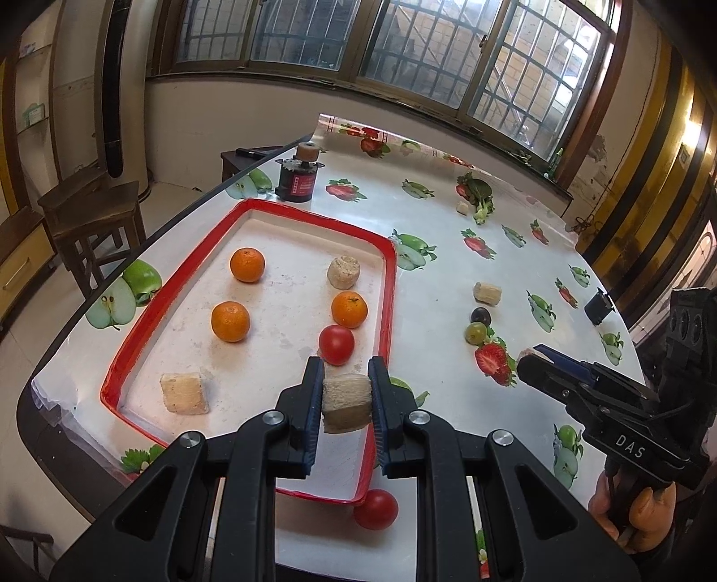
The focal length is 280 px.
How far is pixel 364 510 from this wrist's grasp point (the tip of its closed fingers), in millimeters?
110

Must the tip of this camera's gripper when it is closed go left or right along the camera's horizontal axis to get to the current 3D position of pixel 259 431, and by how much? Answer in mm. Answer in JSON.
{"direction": "left", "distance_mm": 25}

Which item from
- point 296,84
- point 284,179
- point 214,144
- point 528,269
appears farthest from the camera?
point 214,144

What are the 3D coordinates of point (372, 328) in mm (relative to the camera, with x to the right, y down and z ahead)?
(28, 36, 277)

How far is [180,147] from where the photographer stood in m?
1.44

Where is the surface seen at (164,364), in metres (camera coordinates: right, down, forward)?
(-0.152, 0.059, 0.192)

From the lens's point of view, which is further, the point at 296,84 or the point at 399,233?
the point at 296,84

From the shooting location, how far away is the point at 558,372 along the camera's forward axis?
0.414 feet

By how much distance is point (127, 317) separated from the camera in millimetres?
201

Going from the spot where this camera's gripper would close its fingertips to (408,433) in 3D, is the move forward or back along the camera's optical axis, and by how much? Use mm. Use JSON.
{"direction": "back", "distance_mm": 57}

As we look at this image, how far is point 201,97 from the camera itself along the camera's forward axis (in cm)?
119.4

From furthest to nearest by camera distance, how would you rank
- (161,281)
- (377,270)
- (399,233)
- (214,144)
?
(214,144) > (399,233) > (377,270) > (161,281)

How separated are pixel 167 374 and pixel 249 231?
0.22 meters

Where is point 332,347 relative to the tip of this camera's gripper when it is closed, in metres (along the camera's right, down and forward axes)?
(-0.010, 0.009, 0.095)

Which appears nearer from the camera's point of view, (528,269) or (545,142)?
(528,269)

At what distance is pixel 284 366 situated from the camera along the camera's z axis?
0.739ft

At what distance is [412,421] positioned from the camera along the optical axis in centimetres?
7.5

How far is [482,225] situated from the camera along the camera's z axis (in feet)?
1.81

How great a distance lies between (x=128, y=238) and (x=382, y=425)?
110.7cm

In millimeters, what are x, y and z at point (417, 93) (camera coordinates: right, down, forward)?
(382, -1053, 1135)

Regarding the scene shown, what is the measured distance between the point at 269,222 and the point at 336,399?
0.985 feet

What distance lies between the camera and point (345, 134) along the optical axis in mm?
541

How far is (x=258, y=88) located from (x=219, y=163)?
561 millimetres

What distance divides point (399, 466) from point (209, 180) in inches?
78.15

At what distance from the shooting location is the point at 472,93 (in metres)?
1.02

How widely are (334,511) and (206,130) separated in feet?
6.18

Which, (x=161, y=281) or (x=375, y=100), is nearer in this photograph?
(x=161, y=281)
